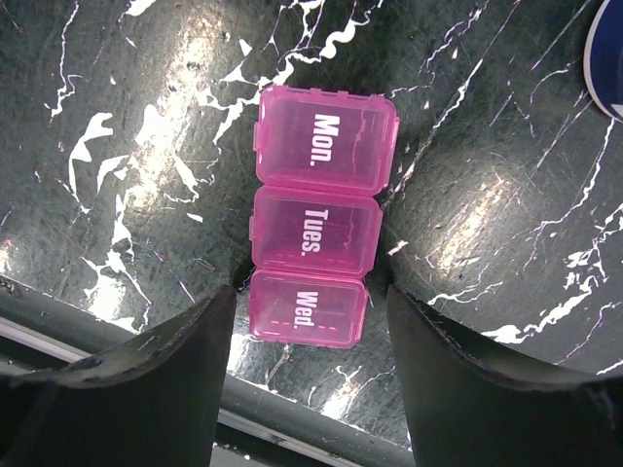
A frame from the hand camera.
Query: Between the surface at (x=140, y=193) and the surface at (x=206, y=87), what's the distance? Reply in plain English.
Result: That's roughly 4.6 cm.
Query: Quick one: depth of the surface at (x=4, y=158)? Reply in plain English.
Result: Looks like 13.7 cm.
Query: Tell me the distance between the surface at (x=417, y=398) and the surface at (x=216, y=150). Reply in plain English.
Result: My estimate is 10.1 cm.
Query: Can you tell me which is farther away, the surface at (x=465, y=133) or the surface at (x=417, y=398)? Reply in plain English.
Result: I'd go with the surface at (x=465, y=133).
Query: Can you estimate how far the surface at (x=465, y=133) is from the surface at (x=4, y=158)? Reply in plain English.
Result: 16.4 cm
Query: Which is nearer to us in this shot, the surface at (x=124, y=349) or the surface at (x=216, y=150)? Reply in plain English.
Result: The surface at (x=124, y=349) is nearer.
